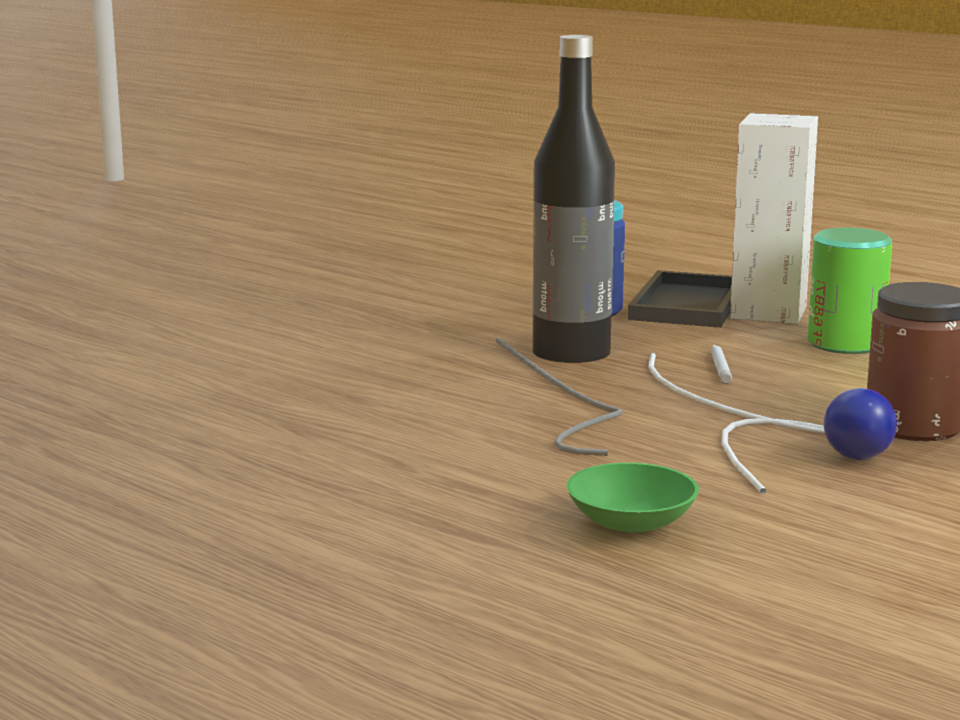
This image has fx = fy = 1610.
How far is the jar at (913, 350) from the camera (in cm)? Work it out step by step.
Real size: about 13.1 cm
Endpoints: (913, 282), (913, 440)
Size in the image = 440 - 282 = 158 px
Distance from the camera = focal length * real size / size in the image = 1610 * 13.1 / 158 = 133.5 cm
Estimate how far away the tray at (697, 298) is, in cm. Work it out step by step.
Real size: about 9.8 cm
Endpoints: (637, 295), (730, 301)
Size in the image = sqrt((730 - 637)^2 + (301 - 295)^2) = 93 px
Distance from the camera = focal length * real size / size in the image = 1610 * 9.8 / 93 = 169.7 cm
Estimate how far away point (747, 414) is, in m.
1.371
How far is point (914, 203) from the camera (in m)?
2.212
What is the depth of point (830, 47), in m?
3.987
